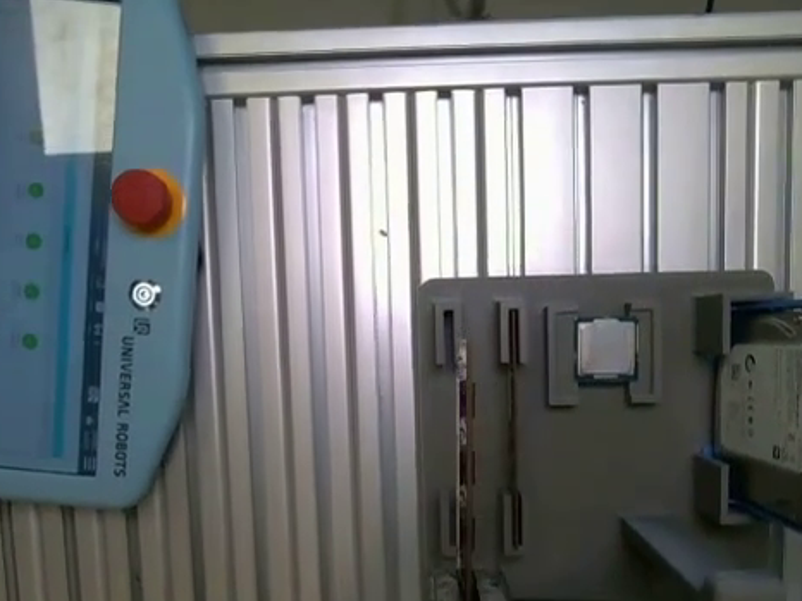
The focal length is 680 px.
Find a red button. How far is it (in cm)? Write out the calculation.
Pixel: (141, 193)
Opposite edges: (142, 169), (142, 231)
Size in pixels = 231 - 169 = 62 px
Real size ≈ 3.1 cm
Distance from the camera = focal length × real size / size in pixels = 680 × 3.1 / 62 = 34.0 cm
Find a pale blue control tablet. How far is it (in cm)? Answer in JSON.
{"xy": [33, 121], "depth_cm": 36.9}
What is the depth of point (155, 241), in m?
0.37
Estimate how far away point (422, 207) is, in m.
0.40
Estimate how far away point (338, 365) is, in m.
0.41
